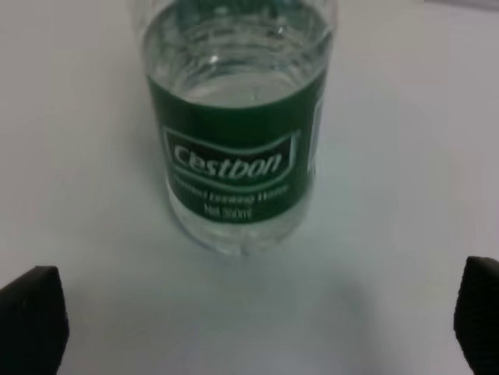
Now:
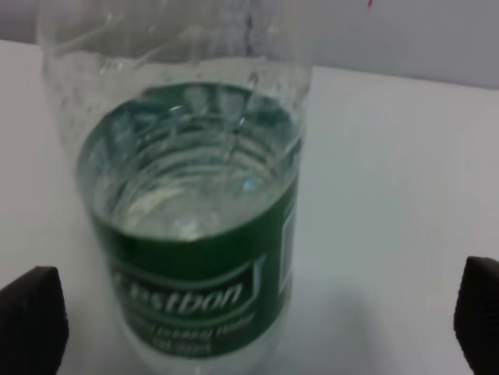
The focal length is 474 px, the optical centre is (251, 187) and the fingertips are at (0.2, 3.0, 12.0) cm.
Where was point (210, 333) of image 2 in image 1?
[252, 198]
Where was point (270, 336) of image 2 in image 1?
[296, 212]
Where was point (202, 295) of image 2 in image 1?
[248, 163]
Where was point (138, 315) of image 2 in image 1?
[192, 184]
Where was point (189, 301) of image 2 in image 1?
[238, 168]
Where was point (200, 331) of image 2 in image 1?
[244, 197]
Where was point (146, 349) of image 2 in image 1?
[195, 218]
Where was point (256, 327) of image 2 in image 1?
[288, 199]
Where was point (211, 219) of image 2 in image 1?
[257, 95]
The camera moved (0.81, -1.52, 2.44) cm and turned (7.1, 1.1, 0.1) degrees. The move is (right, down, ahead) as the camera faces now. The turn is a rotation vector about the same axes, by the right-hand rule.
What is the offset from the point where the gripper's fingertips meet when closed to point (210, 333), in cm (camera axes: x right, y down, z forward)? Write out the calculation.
Match in image 1: (252, 198)
Lens distortion: small
Corrected for the turn = (252, 198) rotated by (-7.1, -1.1, -0.1) degrees = (243, 257)
Disparity in y = 257 − 333 = -76 px
Pixels from centre = 257 − 187 = 70 px
Depth = (focal length × move down − pixels from centre × move ahead) ÷ disparity = (474 × (-1.52) − 70 × 2.44) ÷ (-76) = (-720.48 − 170.8) ÷ (-76) = -891.28 ÷ (-76) = 11.7 cm
Right of the camera = (x − centre x) × depth ÷ focal length = (210 − 251) × 11.7 ÷ 474 = -1.0 cm
Down from the camera = (y − centre y) × depth ÷ focal length = (333 − 187) × 11.7 ÷ 474 = 3.6 cm
Offset = (right, down, depth) − fingertips = (-1.0, 3.6, 11.7) − (0.2, 3.0, 12.0) = (-1.2, 0.6, -0.3) cm
Between the fingers? yes
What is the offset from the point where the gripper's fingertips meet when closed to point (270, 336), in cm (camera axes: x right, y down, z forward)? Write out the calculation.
Match in image 1: (296, 212)
Lens distortion: small
Corrected for the turn = (296, 212) rotated by (-7.1, -1.1, -0.1) degrees = (287, 271)
Disparity in y = 271 − 336 = -65 px
Pixels from centre = 271 − 187 = 84 px
Depth = (focal length × move down − pixels from centre × move ahead) ÷ disparity = (474 × (-1.52) − 84 × 2.44) ÷ (-65) = (-720.48 − 204.96) ÷ (-65) = -925.44 ÷ (-65) = 14.2 cm
Right of the camera = (x − centre x) × depth ÷ focal length = (270 − 251) × 14.2 ÷ 474 = 0.6 cm
Down from the camera = (y − centre y) × depth ÷ focal length = (336 − 187) × 14.2 ÷ 474 = 4.5 cm
Offset = (right, down, depth) − fingertips = (0.6, 4.5, 14.2) − (0.2, 3.0, 12.0) = (0.4, 1.5, 2.2) cm
Between the fingers? no
